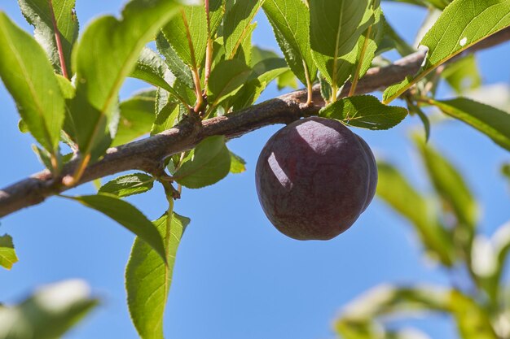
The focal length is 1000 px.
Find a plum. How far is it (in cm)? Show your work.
Pixel: (315, 179)
Endpoints: (283, 232), (346, 127)
Apparent size = √((346 − 283)² + (232 − 127)²) = 122 px
Real size ≈ 5.0 cm
Depth = focal length × real size / apparent size = 1000 × 5.0 / 122 = 41.0 cm
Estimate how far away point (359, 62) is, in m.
0.432
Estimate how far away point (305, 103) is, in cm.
43.4
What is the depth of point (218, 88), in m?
0.405
